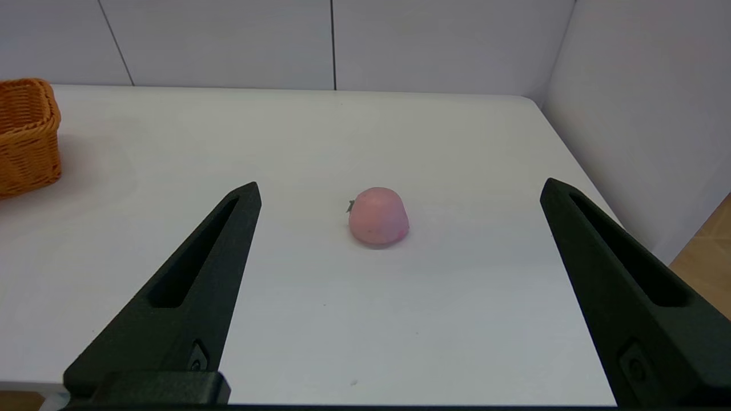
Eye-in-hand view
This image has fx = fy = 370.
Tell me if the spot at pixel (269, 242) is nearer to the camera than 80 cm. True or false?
True

